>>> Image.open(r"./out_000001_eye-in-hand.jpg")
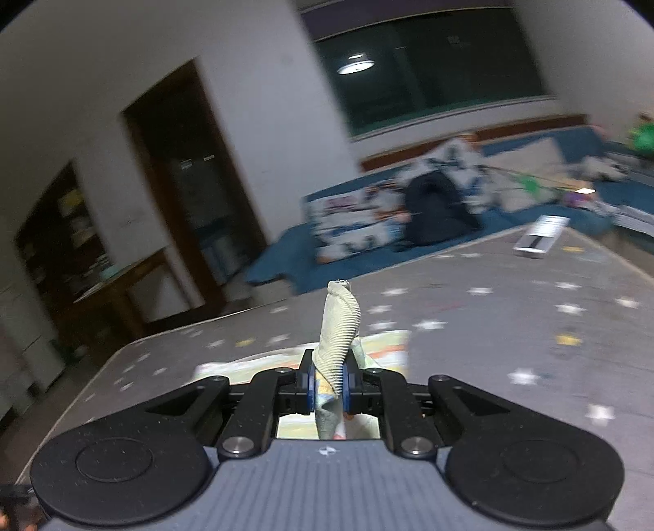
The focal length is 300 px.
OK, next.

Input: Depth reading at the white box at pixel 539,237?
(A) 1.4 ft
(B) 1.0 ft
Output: A
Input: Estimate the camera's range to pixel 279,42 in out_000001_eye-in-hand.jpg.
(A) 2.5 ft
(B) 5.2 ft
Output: B
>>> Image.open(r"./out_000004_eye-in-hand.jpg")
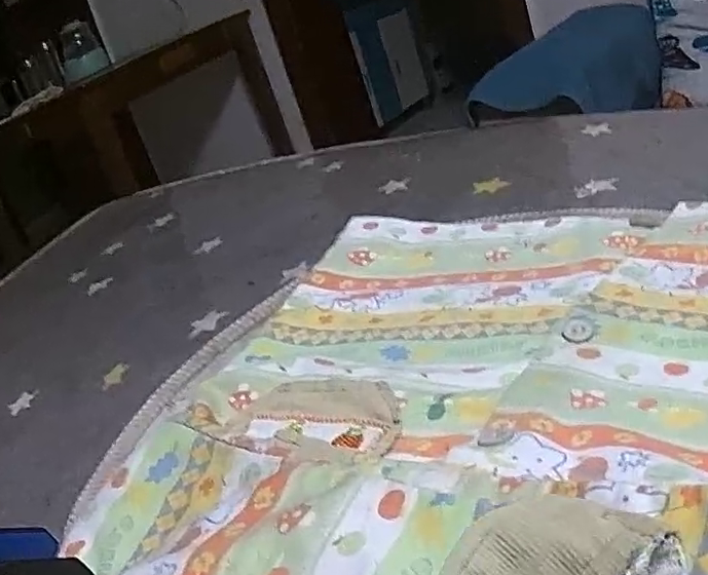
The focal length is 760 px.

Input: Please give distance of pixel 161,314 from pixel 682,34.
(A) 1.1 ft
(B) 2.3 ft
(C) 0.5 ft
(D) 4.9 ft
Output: D
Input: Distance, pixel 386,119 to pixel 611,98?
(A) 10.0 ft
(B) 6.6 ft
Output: B
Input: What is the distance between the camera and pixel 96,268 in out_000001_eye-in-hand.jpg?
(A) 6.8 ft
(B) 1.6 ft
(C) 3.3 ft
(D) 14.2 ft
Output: A
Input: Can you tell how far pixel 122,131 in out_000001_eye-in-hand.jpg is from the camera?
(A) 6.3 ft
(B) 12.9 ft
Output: A
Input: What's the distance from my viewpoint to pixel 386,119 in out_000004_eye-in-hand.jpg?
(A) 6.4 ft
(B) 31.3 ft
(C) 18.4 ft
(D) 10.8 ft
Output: D
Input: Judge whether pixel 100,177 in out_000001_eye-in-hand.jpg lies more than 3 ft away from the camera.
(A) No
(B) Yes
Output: B
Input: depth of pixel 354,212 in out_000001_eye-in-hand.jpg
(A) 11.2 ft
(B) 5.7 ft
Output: B
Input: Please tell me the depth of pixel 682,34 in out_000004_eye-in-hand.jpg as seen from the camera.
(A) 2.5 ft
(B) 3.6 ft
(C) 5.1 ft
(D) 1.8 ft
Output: C
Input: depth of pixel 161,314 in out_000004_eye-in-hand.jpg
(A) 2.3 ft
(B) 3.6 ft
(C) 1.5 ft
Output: C
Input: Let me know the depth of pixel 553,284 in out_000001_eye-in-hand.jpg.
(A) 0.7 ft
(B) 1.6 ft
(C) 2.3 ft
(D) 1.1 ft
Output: D
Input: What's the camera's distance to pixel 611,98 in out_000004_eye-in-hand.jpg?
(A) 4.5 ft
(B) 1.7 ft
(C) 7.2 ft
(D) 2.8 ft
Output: A
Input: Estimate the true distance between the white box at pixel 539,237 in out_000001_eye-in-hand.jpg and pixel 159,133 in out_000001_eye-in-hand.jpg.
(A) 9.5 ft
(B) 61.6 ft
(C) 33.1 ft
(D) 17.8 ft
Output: A
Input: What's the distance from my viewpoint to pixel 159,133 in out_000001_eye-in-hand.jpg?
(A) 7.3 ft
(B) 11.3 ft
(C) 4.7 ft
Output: A
